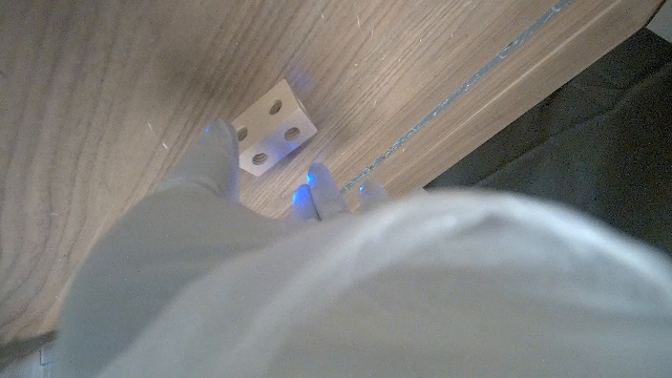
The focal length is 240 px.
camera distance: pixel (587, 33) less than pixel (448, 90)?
Nope.

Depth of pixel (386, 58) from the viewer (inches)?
7.5

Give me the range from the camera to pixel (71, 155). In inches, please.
5.5

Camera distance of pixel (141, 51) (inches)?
4.6

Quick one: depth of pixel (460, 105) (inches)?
12.3

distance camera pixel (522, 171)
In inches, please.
18.2

